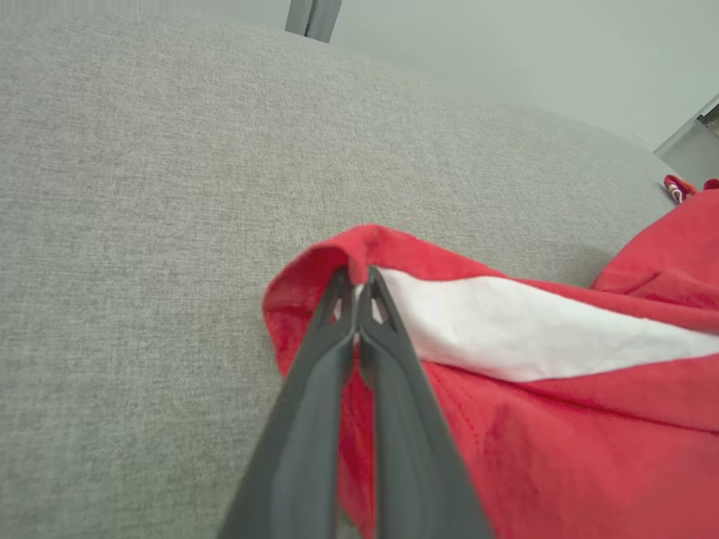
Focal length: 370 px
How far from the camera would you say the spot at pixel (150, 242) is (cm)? 13.1 centimeters
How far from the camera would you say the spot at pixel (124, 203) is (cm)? 13.5 centimeters
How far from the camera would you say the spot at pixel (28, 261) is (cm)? 11.1 centimeters
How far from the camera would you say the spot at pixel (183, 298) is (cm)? 12.5 centimeters
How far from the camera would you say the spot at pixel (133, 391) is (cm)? 10.5 centimeters
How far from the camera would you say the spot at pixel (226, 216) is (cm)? 15.0 centimeters
